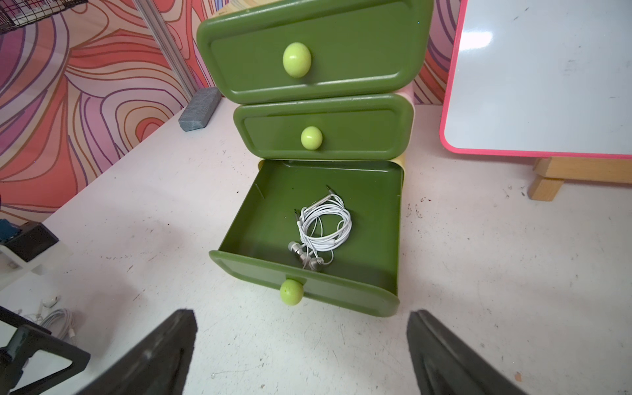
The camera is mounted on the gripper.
How far do you have to raise or lower the gripper, in its own frame, to point straight at the whiteboard @ (x=538, y=92)? Answer: up 3.0 inches
Quick sanity check: is the wooden easel @ (x=556, y=169) closer than 5 inches to the end effector tips? Answer yes or no. Answer: no
Q: how far are the fingertips from the bottom drawer @ (x=356, y=284)? Answer: ~4.5 inches
The whiteboard @ (x=538, y=92) is how far from the camera? Answer: ~9.0 inches
Is the whiteboard @ (x=538, y=92) to your left, gripper-wise? Answer yes or no. Answer: no
